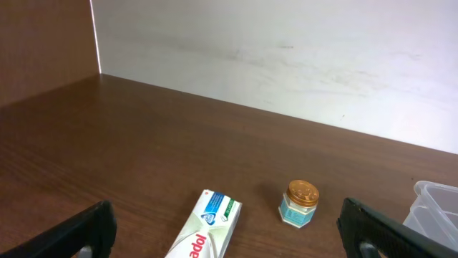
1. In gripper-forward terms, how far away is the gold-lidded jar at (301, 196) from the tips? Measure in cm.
15.2 centimeters
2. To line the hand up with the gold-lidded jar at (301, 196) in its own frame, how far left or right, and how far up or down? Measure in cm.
9.0 centimeters to the right, 12.9 centimeters down
